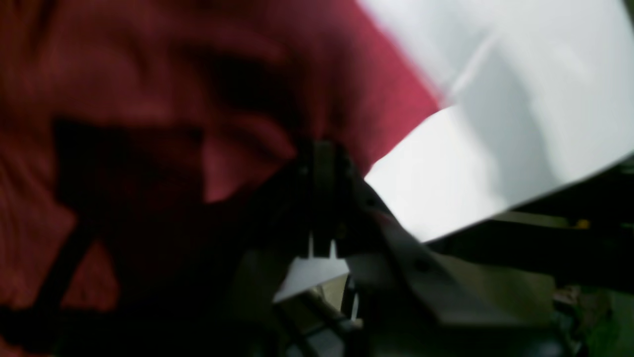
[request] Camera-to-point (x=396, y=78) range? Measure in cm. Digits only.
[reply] 15.8
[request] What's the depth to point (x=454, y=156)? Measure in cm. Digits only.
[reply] 18.0
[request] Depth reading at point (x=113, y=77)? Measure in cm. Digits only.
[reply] 11.1
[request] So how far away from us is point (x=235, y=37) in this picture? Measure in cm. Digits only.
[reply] 12.5
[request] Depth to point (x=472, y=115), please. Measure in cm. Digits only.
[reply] 19.0
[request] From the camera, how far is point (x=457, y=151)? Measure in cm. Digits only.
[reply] 18.1
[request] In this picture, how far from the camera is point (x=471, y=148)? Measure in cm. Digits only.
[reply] 18.6
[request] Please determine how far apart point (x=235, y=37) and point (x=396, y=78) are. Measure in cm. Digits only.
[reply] 9.0
